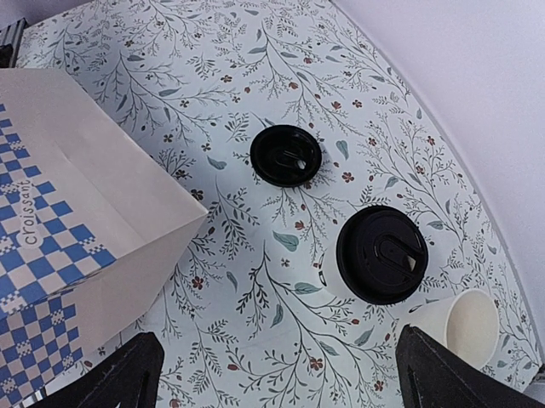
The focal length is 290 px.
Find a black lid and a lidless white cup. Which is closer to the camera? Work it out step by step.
Black lid: pixel (284, 152), depth ≈ 37.7 cm
Lidless white cup: pixel (462, 322), depth ≈ 24.8 cm
Comparison: 24.8 < 37.7
Answer: lidless white cup
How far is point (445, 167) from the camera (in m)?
0.43
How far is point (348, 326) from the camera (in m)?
0.31
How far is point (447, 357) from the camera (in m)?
0.07
